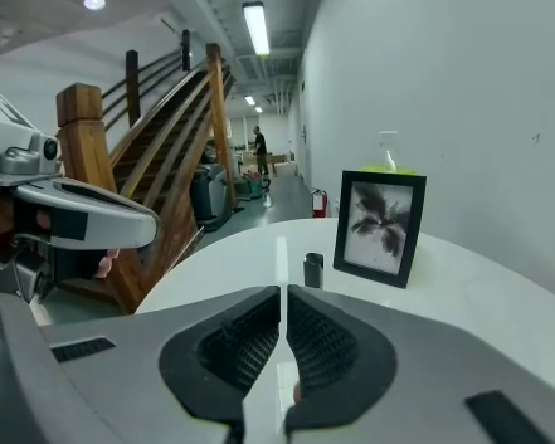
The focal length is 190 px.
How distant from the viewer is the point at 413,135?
19.10 inches

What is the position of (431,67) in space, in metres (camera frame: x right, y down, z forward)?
(0.413, -0.404, 0.322)

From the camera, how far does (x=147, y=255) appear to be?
1.164 m

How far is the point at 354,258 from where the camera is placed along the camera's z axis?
278 millimetres

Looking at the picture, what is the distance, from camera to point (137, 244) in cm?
12.5

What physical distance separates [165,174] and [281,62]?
3151 mm

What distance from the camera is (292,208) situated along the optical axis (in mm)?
2723

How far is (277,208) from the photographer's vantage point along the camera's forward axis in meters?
2.792

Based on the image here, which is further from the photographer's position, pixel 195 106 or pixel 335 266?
pixel 195 106

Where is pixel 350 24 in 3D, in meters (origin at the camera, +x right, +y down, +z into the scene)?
(0.394, -1.069, 0.678)

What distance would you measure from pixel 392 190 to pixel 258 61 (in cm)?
375.5

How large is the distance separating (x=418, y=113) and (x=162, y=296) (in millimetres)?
765

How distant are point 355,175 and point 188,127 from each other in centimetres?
182.4

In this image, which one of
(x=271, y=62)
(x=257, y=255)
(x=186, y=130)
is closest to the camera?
(x=257, y=255)

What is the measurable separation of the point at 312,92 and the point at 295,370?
2.530 meters

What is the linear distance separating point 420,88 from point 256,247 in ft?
2.075

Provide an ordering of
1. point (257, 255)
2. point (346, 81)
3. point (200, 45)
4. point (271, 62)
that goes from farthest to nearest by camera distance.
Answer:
1. point (200, 45)
2. point (271, 62)
3. point (346, 81)
4. point (257, 255)

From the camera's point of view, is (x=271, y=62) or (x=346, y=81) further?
(x=271, y=62)

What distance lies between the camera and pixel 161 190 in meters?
1.528

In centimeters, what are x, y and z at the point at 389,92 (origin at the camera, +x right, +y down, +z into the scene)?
(42.4, -48.1, 55.4)

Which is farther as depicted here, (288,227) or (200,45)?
(200,45)

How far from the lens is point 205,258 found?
0.367 m

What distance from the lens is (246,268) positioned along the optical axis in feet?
1.084
